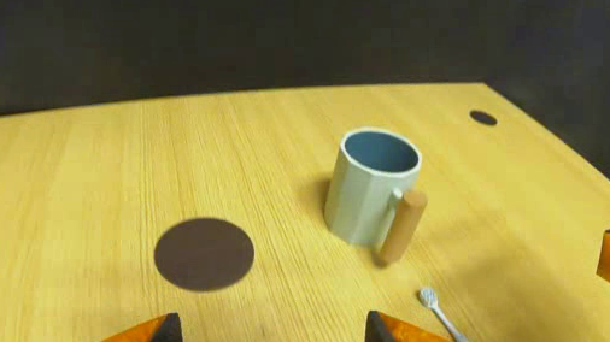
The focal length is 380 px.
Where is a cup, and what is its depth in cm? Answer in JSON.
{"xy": [374, 205], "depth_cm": 31.7}
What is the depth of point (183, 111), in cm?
54.1
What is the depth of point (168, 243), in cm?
33.9
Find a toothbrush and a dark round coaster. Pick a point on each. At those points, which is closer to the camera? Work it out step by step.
Toothbrush: pixel (427, 293), depth: about 30.2 cm
Dark round coaster: pixel (203, 253), depth: about 33.4 cm
Compare the depths: 30.2 < 33.4
Closer: toothbrush
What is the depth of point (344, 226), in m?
0.347
